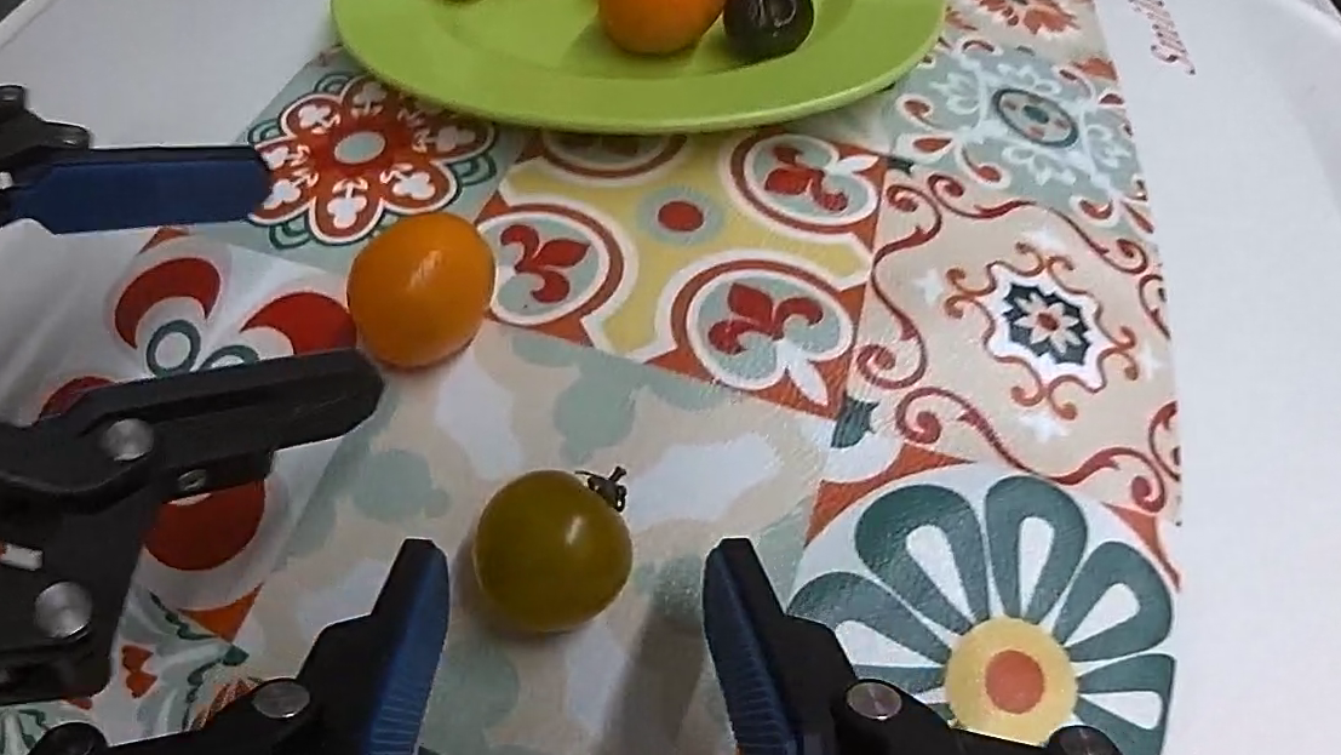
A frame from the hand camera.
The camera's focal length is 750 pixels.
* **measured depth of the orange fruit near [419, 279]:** 15.0 centimeters
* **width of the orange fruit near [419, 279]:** 3.3 centimeters
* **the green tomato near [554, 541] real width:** 2.7 centimeters
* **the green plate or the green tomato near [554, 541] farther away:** the green plate
